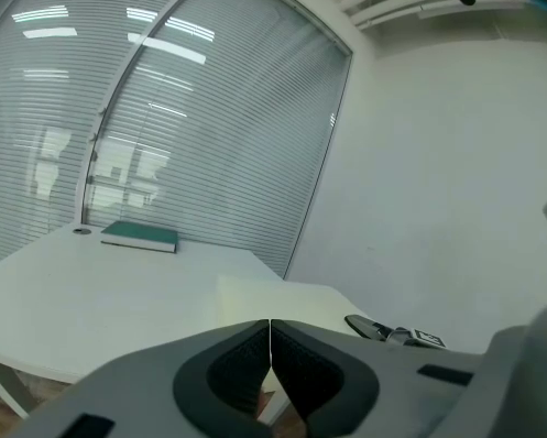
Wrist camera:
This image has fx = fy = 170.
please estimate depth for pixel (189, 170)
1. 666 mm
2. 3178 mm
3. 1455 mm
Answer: 1
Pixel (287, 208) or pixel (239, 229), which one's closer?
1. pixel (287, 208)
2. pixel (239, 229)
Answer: 2
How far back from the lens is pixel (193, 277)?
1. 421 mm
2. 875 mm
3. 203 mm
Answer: 1
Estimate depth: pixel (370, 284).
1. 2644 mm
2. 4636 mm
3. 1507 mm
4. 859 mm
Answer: 4
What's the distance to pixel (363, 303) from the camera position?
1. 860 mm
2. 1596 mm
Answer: 1
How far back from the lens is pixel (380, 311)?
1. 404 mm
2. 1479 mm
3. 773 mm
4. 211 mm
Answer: 3
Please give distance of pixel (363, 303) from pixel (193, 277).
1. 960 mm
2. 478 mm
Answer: 1
